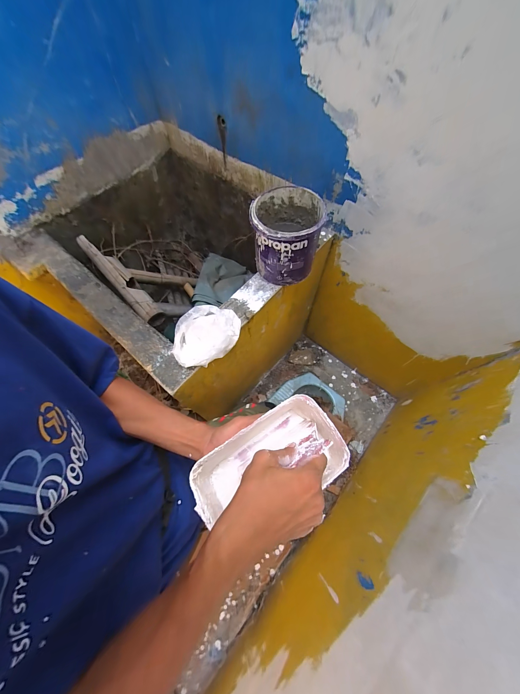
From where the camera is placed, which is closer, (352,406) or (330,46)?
(330,46)

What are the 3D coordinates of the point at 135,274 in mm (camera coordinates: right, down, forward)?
(-505, -293, 989)

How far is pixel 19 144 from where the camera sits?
719mm

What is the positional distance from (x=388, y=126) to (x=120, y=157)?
910mm

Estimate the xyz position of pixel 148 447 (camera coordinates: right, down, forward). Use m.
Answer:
(-0.192, 0.174, 0.420)

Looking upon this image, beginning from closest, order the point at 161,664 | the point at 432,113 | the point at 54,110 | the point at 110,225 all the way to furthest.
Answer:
the point at 161,664 → the point at 432,113 → the point at 54,110 → the point at 110,225

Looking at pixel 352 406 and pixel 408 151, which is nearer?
pixel 408 151

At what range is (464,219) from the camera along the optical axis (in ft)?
1.805

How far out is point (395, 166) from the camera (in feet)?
1.916

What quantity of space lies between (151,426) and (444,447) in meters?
0.766

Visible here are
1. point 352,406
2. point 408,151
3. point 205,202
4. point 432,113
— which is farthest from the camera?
point 352,406

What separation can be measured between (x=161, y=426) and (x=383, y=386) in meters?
1.207

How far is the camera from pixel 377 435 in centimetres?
115.7

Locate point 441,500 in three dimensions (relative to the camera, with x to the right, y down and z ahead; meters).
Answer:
(0.411, 0.347, 0.551)

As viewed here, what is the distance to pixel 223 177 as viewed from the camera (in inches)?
39.10

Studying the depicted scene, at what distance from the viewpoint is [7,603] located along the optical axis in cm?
17.4

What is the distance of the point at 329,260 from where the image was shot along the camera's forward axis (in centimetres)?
93.0

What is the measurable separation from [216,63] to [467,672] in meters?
1.428

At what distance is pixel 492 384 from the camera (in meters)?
0.674

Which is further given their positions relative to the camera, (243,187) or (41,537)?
(243,187)

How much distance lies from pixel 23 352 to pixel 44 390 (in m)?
0.039

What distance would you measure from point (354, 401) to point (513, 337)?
2.418ft

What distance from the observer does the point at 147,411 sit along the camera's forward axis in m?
0.381
